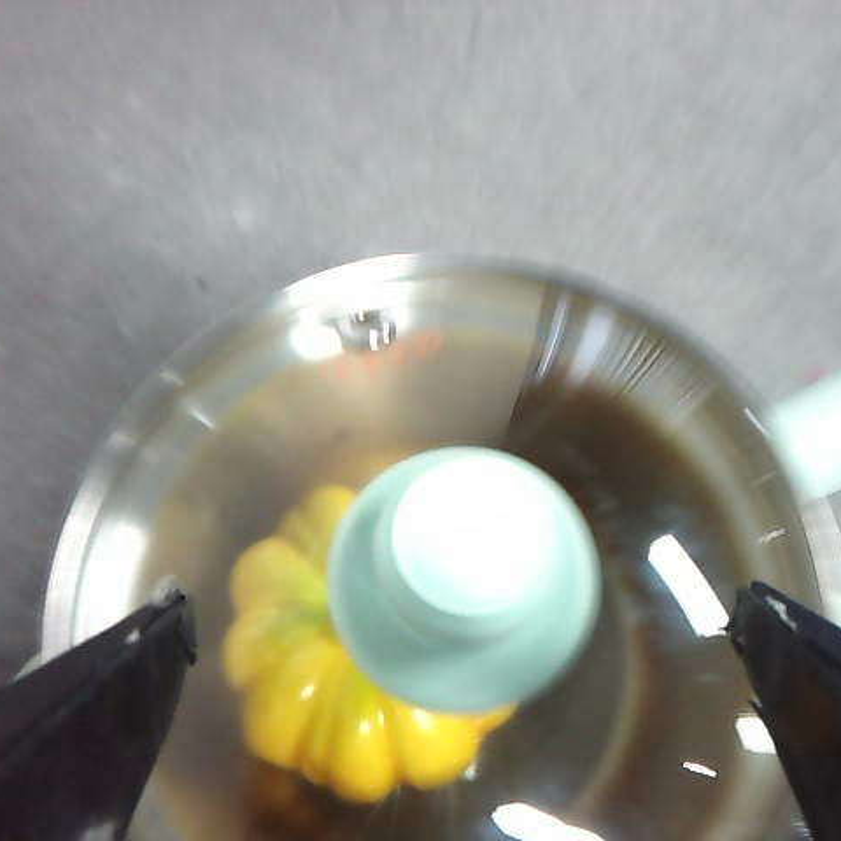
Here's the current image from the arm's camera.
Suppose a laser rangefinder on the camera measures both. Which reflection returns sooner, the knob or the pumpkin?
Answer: the knob
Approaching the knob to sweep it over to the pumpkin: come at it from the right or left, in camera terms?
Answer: right
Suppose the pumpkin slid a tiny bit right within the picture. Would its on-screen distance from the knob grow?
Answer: no
